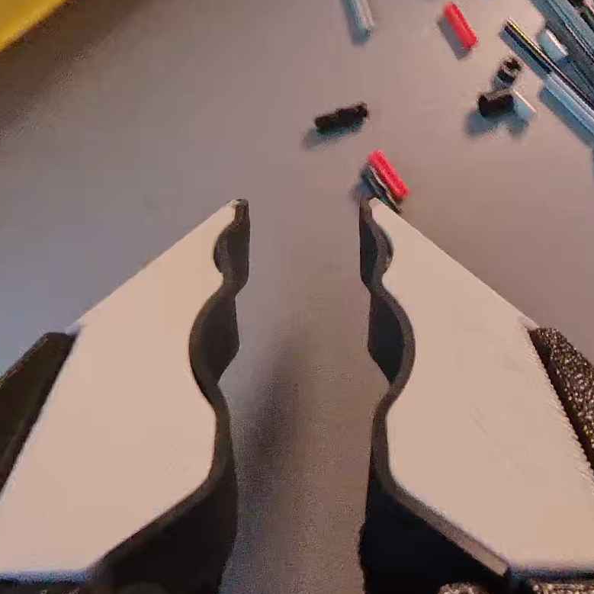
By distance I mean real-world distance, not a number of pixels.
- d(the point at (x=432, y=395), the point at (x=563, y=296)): 106 millimetres
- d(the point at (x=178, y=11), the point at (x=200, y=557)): 168 millimetres
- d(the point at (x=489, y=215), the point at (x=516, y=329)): 91 millimetres
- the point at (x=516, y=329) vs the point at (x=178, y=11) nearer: The point at (x=516, y=329)
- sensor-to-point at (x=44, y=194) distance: 174 millimetres
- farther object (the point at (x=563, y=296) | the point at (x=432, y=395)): The point at (x=563, y=296)
